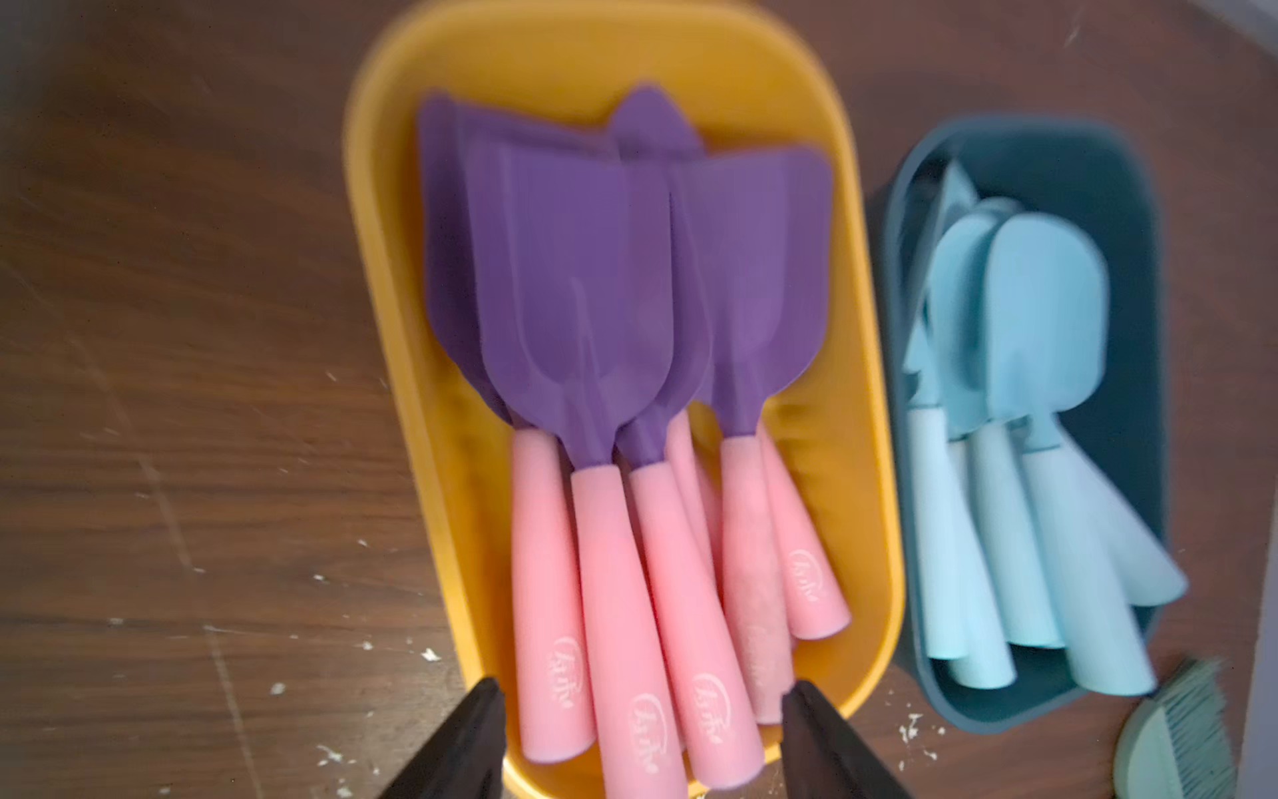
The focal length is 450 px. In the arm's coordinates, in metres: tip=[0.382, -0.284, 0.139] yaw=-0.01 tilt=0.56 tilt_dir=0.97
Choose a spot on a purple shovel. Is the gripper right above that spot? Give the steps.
Purple shovel: at (570, 218)
Spot straight below the gripper: (577, 569)
Offset right in the picture ≈ -0.002 m
Offset up in the picture ≈ 0.113 m
Picture right, in the arm's axes = (cos(yaw), sin(yaw)) = (cos(-0.01), sin(-0.01)) = (1.000, -0.010)
Picture up, in the arm's axes = (-sin(yaw), cos(yaw)) = (0.010, 1.000)
Move = offset right × picture right + offset up × picture up = -0.002 × (1.000, -0.010) + 0.113 × (0.010, 1.000) = (-0.001, 0.113) m
New position = tip + move = (0.382, -0.284) + (-0.001, 0.113) = (0.381, -0.171) m
Length of the move = √((-0.001)² + 0.113²) = 0.113 m
Lined up (within 0.02 m)? 0.113 ≥ 0.02, so no
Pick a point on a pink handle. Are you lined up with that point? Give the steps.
Pink handle: at (641, 758)
Spot straight below the gripper: (577, 569)
Offset right in the picture ≈ 0.015 m
Offset up in the picture ≈ -0.049 m
Picture right, in the arm's axes = (cos(yaw), sin(yaw)) = (cos(-0.01), sin(-0.01)) = (1.000, -0.010)
Picture up, in the arm's axes = (-sin(yaw), cos(yaw)) = (0.010, 1.000)
Move = offset right × picture right + offset up × picture up = 0.015 × (1.000, -0.010) + (-0.049) × (0.010, 1.000) = (0.015, -0.049) m
New position = tip + move = (0.382, -0.284) + (0.015, -0.049) = (0.397, -0.333) m
Length of the move = √(0.015² + (-0.049)²) = 0.051 m
Lined up (within 0.02 m)? 0.051 ≥ 0.02, so no
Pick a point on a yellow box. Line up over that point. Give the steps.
Yellow box: at (552, 59)
Spot straight below the gripper: (577, 569)
Offset right in the picture ≈ -0.008 m
Offset up in the picture ≈ 0.162 m
Picture right, in the arm's axes = (cos(yaw), sin(yaw)) = (cos(-0.01), sin(-0.01)) = (1.000, -0.010)
Picture up, in the arm's axes = (-sin(yaw), cos(yaw)) = (0.010, 1.000)
Move = offset right × picture right + offset up × picture up = -0.008 × (1.000, -0.010) + 0.162 × (0.010, 1.000) = (-0.006, 0.162) m
New position = tip + move = (0.382, -0.284) + (-0.006, 0.162) = (0.376, -0.122) m
Length of the move = √((-0.006)² + 0.162²) = 0.162 m
Already lined up (within 0.02 m)? 0.162 ≥ 0.02, so no
